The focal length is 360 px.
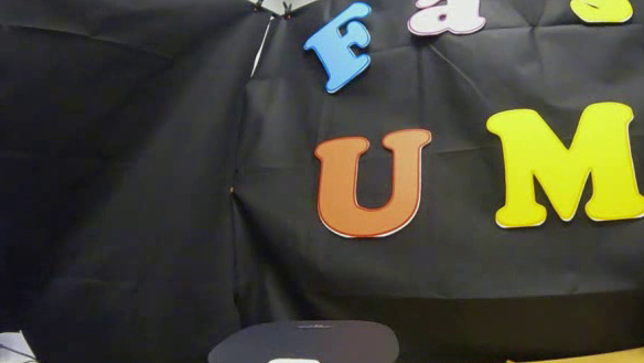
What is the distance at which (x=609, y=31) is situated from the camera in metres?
0.562

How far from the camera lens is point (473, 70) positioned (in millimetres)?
764

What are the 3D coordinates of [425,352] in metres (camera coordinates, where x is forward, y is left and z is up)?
(0.668, -0.213, -0.434)

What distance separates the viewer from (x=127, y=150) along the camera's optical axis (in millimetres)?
849

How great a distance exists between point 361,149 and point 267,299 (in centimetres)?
54.9

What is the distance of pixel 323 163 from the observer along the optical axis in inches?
37.29

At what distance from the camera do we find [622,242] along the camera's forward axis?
47.5 centimetres

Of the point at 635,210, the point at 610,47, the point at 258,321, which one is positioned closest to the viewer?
the point at 635,210

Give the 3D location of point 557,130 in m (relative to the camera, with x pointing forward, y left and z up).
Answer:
(0.604, -0.479, 0.138)

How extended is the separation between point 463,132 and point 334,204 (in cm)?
37.2

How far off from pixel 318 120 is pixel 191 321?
0.736m

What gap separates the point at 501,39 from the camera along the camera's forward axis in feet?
2.431

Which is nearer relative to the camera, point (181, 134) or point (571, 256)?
point (571, 256)

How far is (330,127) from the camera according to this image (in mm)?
987

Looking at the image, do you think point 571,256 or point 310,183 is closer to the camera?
point 571,256

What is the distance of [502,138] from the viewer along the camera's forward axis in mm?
676

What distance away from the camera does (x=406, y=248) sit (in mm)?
743

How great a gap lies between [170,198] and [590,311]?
1069 mm

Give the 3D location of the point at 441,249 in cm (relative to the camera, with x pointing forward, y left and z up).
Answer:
(69.7, -25.2, -16.5)

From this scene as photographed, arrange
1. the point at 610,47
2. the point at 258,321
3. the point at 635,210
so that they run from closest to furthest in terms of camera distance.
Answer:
the point at 635,210 → the point at 610,47 → the point at 258,321

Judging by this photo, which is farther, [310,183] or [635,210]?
[310,183]

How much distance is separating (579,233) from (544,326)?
233 mm

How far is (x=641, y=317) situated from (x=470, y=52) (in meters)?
0.820
